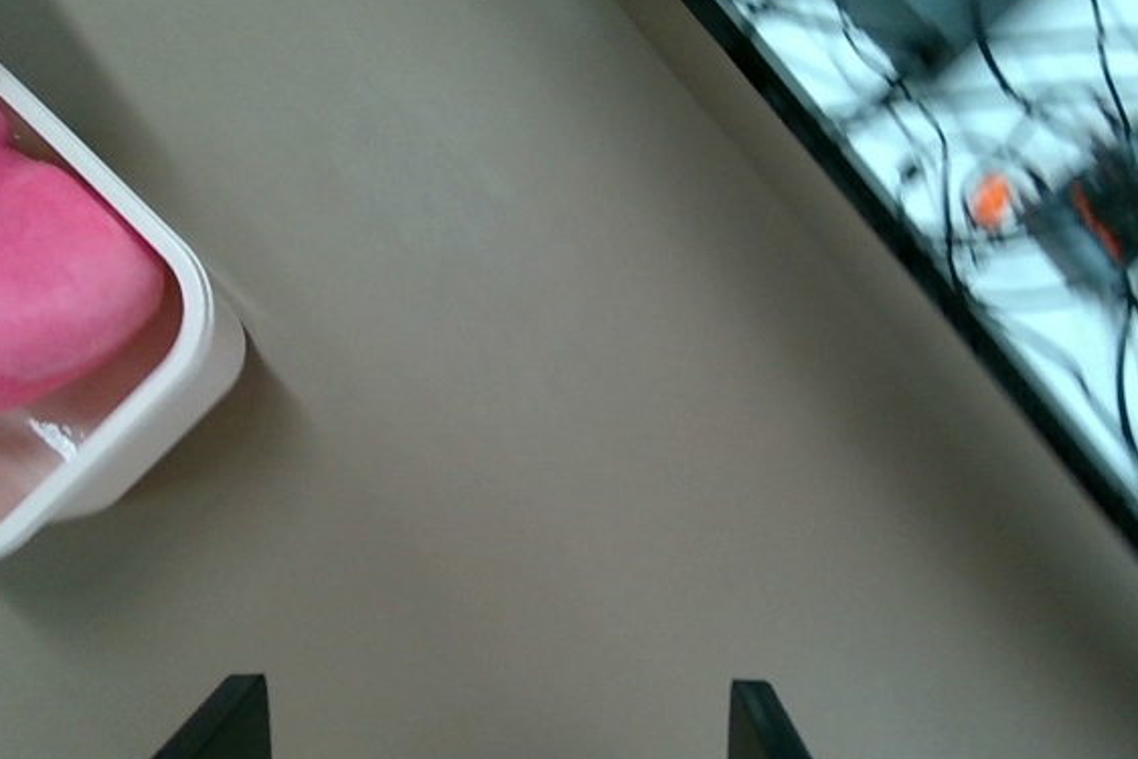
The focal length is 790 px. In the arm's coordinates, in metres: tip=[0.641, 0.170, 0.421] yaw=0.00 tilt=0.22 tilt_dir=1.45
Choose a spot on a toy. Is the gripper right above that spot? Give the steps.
Toy: at (31, 284)
Going straight down, the gripper lands at: (526, 555)
Gap right in the image: about -0.290 m
Gap up in the image: about 0.172 m
Image right, in the arm's axes = (cos(yaw), sin(yaw)) = (cos(0.00), sin(0.00)) = (1.000, 0.000)
Image up, in the arm's axes = (-sin(yaw), cos(yaw)) = (0.000, 1.000)
Move = gap right * image right + gap up * image up = -0.290 * (1.000, 0.000) + 0.172 * (0.000, 1.000) = (-0.290, 0.172) m
New position = tip + move = (0.641, 0.170) + (-0.290, 0.172) = (0.351, 0.342) m
Distance to move = sqrt((-0.290)^2 + 0.172^2) = 0.337 m
Lined up (within 0.02 m)? 0.337 >= 0.02, so no
